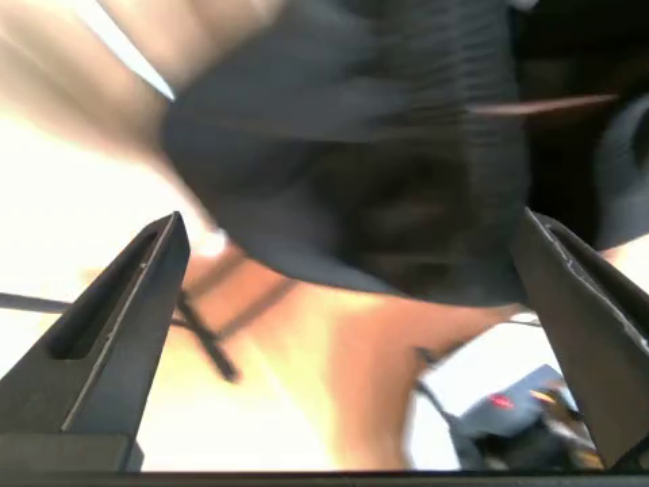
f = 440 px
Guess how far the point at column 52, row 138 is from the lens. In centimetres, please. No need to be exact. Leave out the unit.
73

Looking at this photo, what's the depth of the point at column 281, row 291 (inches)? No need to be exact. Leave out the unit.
52

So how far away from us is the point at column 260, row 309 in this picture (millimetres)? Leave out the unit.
1319

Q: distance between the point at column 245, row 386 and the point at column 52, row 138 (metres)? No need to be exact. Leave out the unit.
0.83

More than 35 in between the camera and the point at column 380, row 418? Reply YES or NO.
YES

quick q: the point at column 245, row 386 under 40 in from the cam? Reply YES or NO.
NO

